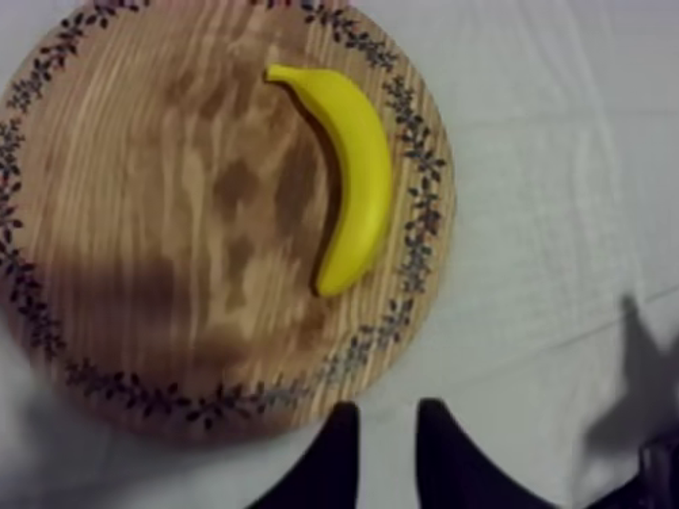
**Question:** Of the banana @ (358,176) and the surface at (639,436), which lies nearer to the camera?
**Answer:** the banana @ (358,176)

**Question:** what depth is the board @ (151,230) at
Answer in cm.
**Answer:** 32.5cm

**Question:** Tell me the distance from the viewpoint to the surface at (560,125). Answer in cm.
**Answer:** 39.8cm

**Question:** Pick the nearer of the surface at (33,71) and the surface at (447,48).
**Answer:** the surface at (33,71)

